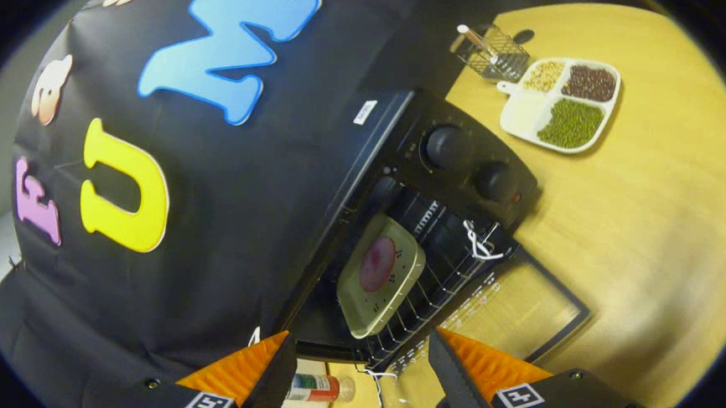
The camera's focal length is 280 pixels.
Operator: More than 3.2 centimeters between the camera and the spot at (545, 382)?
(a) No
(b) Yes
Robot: b
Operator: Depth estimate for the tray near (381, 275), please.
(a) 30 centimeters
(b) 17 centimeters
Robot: a
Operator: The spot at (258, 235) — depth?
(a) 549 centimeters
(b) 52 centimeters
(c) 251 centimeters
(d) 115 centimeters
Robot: b
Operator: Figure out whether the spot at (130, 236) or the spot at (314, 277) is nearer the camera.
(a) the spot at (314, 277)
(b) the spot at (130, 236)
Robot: a
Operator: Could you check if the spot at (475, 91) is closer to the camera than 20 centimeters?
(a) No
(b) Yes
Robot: a
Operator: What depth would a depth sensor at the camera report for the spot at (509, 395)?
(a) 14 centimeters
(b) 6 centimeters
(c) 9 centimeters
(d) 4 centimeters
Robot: b
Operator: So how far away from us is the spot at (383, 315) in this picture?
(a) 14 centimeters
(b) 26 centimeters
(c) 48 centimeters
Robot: b
